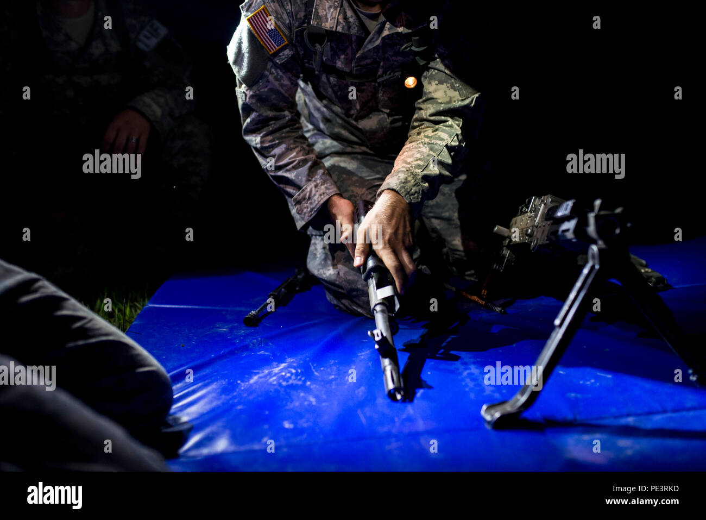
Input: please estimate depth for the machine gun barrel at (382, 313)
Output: Maybe 908 mm.
